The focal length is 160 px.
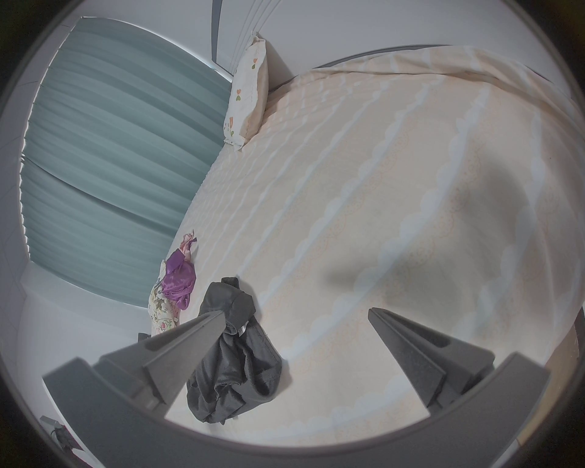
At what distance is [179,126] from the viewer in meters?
1.02

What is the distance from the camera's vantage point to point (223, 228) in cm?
37.7

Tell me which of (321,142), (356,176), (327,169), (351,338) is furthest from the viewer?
(321,142)

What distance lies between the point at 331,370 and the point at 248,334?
4.65 inches

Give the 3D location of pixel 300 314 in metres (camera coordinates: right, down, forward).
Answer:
(0.010, 0.081, 0.148)

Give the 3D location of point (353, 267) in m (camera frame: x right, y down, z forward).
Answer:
(0.055, 0.029, 0.131)

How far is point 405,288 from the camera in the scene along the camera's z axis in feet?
0.31

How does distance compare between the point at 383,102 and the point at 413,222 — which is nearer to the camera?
the point at 413,222

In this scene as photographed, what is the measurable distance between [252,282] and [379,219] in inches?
7.31

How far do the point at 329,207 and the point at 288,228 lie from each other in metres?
0.06

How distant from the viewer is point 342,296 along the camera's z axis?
0.417 feet

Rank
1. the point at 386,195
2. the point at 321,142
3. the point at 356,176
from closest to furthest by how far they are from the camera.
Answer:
the point at 386,195
the point at 356,176
the point at 321,142

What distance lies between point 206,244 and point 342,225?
0.41 meters

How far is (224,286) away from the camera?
0.21 m

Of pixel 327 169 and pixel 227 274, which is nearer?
pixel 327 169

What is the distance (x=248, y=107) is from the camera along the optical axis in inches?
17.47

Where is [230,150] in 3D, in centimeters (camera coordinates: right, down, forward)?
(-30.2, -41.7, 70.0)

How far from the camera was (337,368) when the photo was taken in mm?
100

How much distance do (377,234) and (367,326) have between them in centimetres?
7.5

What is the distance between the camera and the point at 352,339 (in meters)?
0.10

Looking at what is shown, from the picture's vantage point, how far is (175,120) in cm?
97.3

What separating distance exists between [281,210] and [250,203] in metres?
0.11

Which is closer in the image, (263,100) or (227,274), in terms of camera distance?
(227,274)
